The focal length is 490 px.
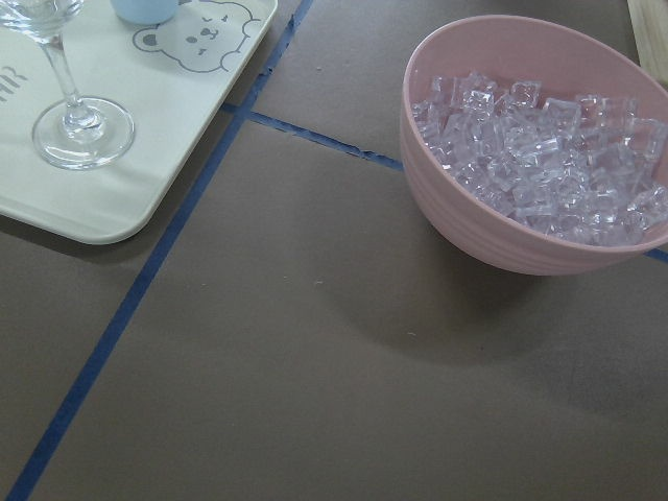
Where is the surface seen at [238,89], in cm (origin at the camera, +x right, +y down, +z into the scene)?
(-8.2, -14.0, 41.5)

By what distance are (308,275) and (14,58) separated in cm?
30.3

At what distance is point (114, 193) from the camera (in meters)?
0.34

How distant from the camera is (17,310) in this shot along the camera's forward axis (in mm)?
294

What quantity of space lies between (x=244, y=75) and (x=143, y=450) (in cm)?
30.9

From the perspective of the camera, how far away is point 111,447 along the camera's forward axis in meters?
0.27

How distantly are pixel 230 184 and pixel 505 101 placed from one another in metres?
0.22

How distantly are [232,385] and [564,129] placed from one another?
0.970 feet

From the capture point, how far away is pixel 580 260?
0.898 feet

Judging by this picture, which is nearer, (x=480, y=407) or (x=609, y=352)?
(x=480, y=407)

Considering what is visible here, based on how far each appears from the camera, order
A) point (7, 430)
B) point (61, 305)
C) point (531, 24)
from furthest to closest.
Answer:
point (531, 24)
point (61, 305)
point (7, 430)

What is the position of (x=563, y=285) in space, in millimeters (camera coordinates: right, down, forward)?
(171, 24, 364)

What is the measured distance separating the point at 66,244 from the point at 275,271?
13.8 cm

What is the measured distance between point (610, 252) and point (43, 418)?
0.32 meters

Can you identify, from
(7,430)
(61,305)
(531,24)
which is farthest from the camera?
(531,24)

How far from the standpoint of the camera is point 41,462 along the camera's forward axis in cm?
25.6

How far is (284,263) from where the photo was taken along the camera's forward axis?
0.34 meters

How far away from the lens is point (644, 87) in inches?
13.84

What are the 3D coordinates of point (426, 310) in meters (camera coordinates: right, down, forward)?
(0.064, 0.040, 0.336)

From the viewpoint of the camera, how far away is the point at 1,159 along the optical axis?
1.129 feet

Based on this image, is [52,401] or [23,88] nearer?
[52,401]

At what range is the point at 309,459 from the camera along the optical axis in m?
0.28
